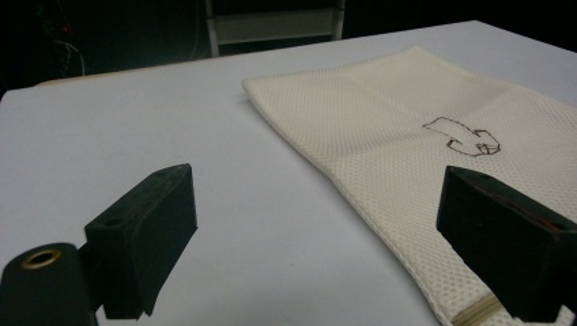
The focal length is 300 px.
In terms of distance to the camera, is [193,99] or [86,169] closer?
[86,169]

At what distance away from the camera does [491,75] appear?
0.403 m

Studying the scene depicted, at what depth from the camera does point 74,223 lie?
0.209 metres

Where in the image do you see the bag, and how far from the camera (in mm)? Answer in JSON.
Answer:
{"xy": [408, 128], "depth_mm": 300}

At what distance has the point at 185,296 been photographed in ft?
0.566

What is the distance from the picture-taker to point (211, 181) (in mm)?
242

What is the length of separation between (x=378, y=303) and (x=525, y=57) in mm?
491

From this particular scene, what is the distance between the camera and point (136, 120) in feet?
0.996

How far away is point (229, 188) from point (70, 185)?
12.8cm

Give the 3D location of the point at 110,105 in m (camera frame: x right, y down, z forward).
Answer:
(-0.196, -0.064, 0.324)

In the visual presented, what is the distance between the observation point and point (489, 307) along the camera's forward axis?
165 millimetres

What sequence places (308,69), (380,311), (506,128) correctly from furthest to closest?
(308,69), (506,128), (380,311)

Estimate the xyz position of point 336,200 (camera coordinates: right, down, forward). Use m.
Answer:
(0.038, 0.029, 0.232)

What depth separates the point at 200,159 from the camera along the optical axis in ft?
0.858

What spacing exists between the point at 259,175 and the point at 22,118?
0.263 metres

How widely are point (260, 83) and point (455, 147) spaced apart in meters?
0.210

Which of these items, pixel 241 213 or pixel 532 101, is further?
pixel 532 101

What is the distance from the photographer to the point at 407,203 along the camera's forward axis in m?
0.227
